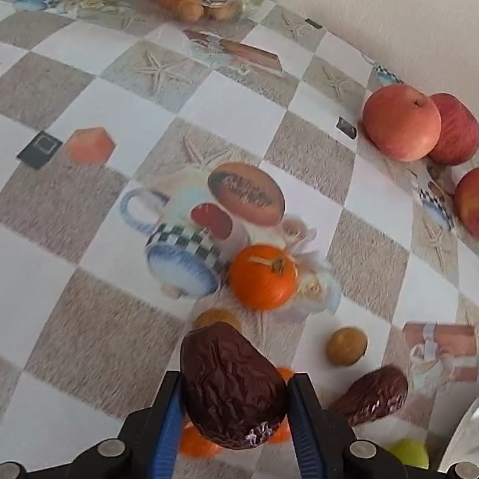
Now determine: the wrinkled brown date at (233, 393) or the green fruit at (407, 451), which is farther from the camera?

the green fruit

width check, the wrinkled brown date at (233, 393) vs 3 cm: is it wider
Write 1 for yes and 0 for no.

1

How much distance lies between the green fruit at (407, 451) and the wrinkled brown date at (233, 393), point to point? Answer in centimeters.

14 cm

